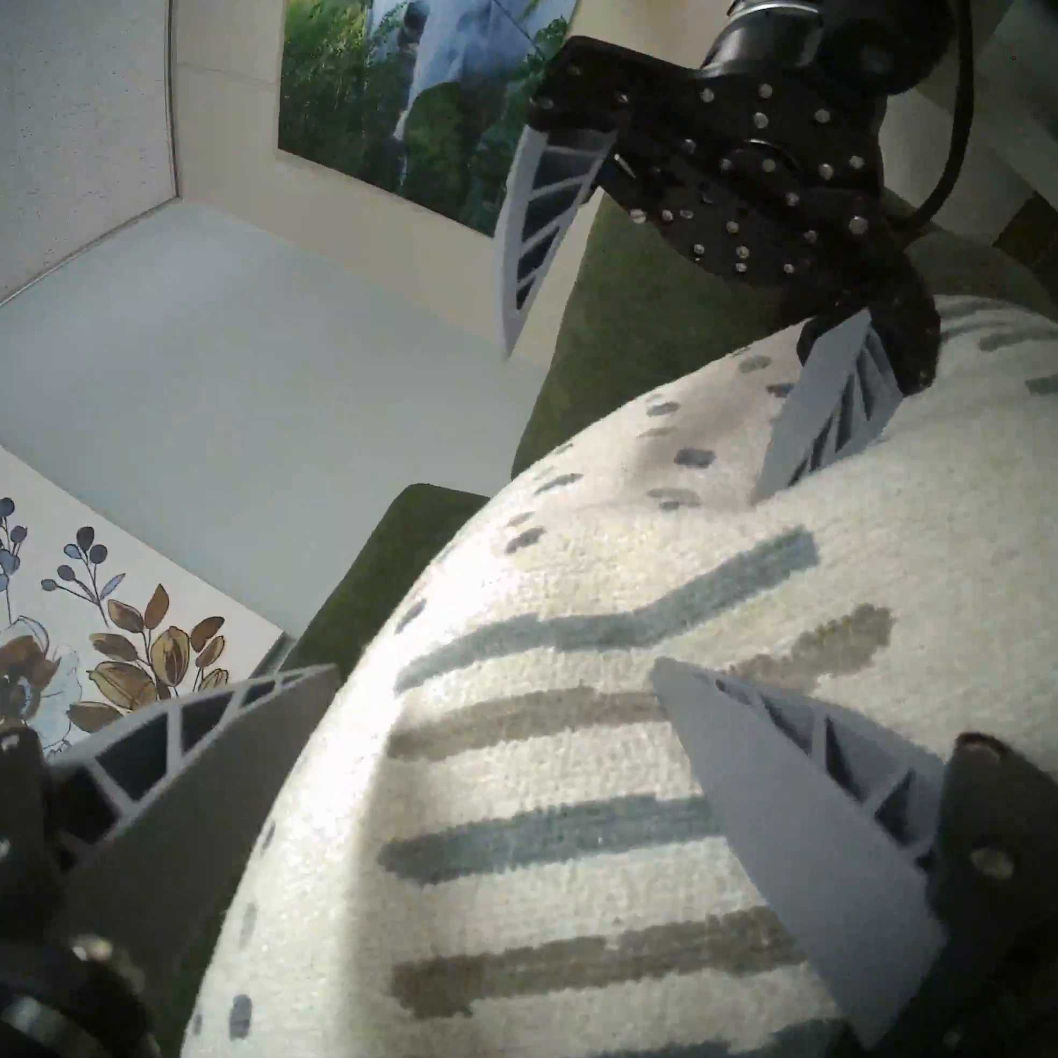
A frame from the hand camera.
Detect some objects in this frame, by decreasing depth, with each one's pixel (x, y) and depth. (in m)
1. waterfall landscape painting: [425, 103], 1.271 m
2. green sofa: [640, 317], 0.506 m

